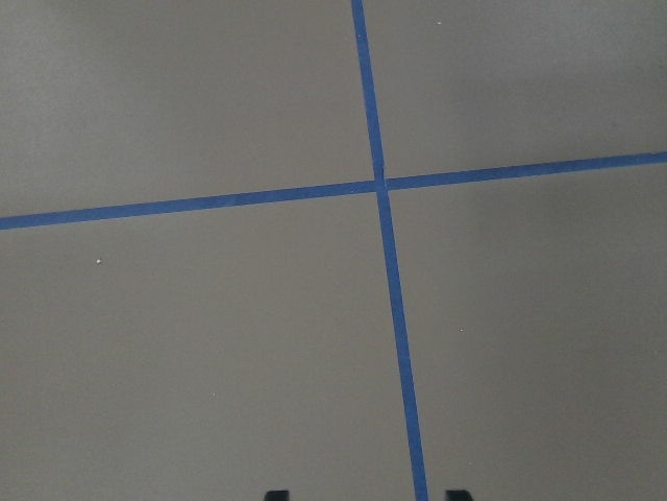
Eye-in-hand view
- Depth to the spot at pixel (560, 46), please. Measure in centimeters. Reply in plain English.
- Maybe 41.9 cm.
- How far from the spot at pixel (70, 117) is the spot at pixel (215, 367) in centimeters? Reply in plain English.
- Looks like 23.8 cm.
- What distance separates the spot at pixel (18, 47) from the camera in centimeters? Reply in plain English.
- I'd say 40.3 cm.
- Depth to the spot at pixel (70, 117), please. Measure in centimeters. Reply in plain English.
- It's roughly 39.8 cm from the lens.
- distance the spot at pixel (18, 47) and the spot at pixel (560, 46)
Measure in centimeters. Reply in plain English.
- Just about 46.2 cm.
- What is the distance between the camera and the spot at pixel (474, 51) in centimeters? Reply in plain English.
- 41.6 cm.
